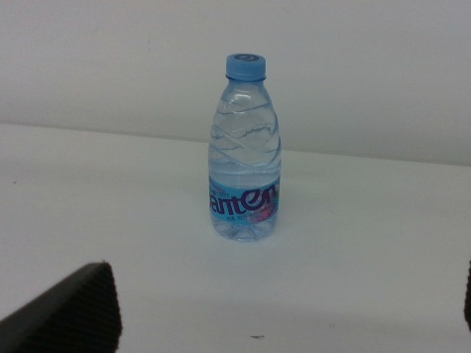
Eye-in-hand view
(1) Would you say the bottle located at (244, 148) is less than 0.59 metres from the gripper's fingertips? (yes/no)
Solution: yes
